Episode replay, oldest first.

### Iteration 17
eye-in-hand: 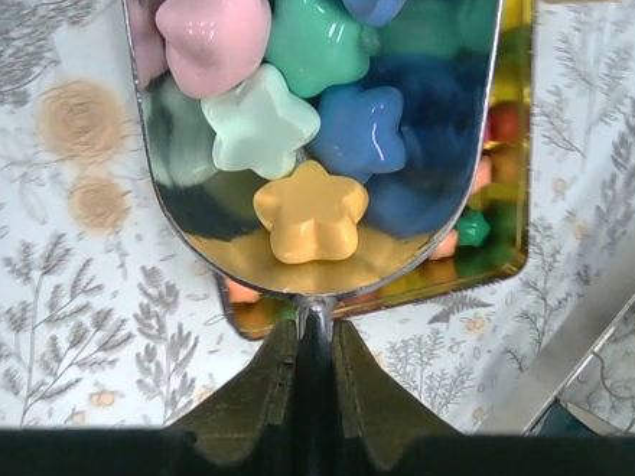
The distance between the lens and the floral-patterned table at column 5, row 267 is 29.5 cm.
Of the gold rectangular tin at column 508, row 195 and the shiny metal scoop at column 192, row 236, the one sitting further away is the gold rectangular tin.
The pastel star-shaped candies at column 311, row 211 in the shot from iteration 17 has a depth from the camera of 11.2 cm.

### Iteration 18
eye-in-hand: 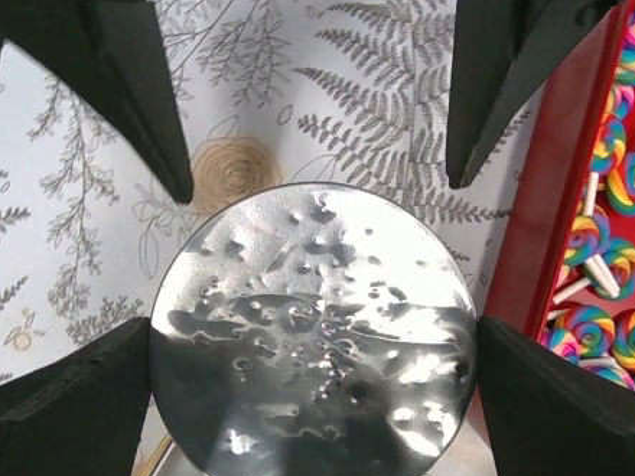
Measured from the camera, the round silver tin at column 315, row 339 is 13.9 cm away.
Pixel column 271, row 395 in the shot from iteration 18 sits 13.7 cm from the camera.
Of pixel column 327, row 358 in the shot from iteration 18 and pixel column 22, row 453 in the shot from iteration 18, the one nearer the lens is pixel column 22, row 453 in the shot from iteration 18.
